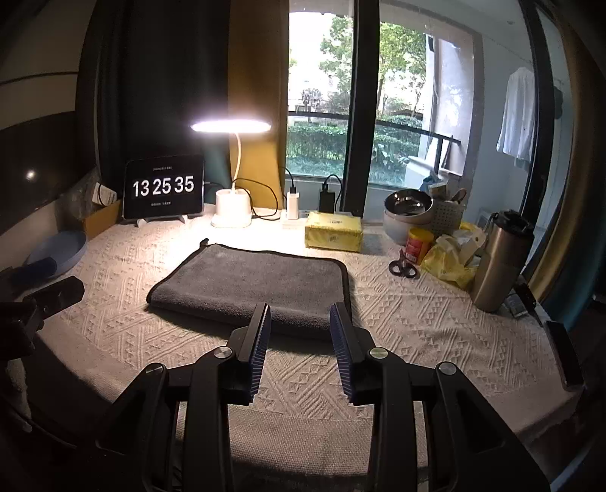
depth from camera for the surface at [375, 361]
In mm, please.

73

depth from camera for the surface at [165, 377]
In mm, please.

62

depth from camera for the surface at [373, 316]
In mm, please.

323

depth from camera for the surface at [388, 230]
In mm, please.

535

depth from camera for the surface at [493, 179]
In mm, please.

1689

